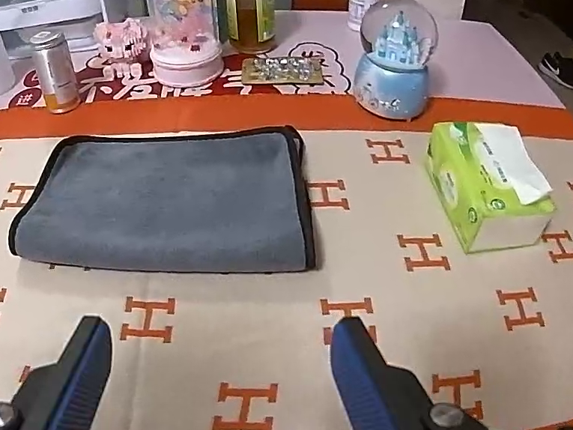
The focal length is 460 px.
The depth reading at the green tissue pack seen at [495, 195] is 37.9 cm.
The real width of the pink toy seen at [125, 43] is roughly 7.2 cm.
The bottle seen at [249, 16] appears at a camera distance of 64.1 cm.
